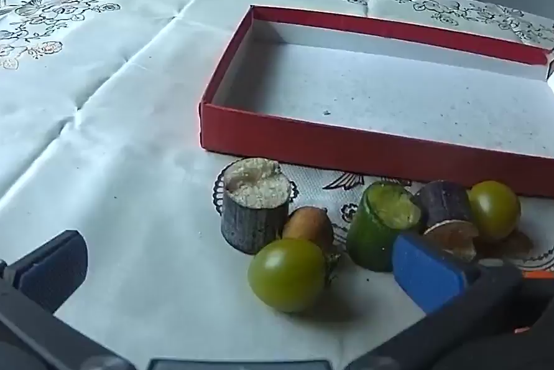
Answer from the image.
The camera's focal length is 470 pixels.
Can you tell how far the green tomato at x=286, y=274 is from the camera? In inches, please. 7.2 in.
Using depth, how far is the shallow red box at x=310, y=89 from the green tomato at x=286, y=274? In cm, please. 19.9 cm.
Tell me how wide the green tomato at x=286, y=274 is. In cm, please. 3.3 cm.
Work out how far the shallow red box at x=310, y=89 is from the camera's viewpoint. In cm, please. 35.9 cm.
